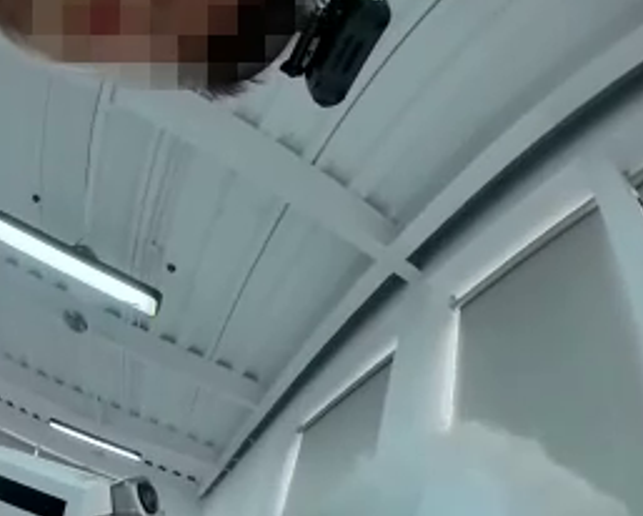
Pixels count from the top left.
> Checking: how far is point [334, 442] from my camera right now (feet)?
around 6.7 ft
> What depth does the camera see point [303, 96] at (feet)?
around 5.4 ft
> Give me the range from the camera to point [501, 111]. Give it in feet.
around 4.6 ft
